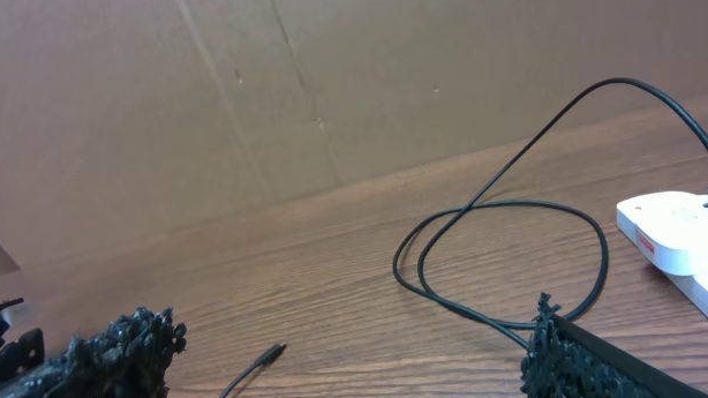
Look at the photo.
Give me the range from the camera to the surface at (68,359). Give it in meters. around 0.066 m
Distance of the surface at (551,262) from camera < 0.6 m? yes
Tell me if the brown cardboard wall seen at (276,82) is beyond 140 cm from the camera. no
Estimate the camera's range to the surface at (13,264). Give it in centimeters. around 86.8 cm
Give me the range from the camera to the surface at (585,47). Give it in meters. around 0.513 m
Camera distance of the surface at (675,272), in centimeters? around 25.9 cm
